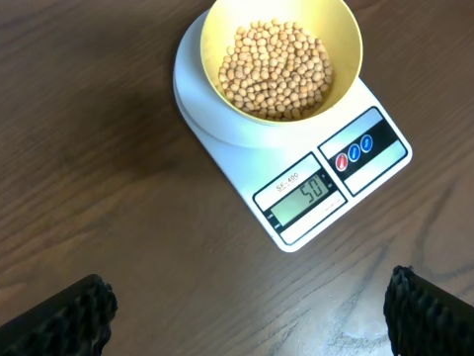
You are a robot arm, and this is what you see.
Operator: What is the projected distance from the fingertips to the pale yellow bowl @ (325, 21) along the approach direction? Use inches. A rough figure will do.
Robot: 9
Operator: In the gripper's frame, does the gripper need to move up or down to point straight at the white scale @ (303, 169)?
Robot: down
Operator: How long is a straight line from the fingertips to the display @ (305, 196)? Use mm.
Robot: 194
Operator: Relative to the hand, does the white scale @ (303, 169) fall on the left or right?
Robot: right
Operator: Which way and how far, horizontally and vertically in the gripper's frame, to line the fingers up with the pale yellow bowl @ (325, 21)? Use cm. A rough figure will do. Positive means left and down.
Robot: (-6, -7)
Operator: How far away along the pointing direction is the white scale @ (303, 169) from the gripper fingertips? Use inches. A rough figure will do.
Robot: 7
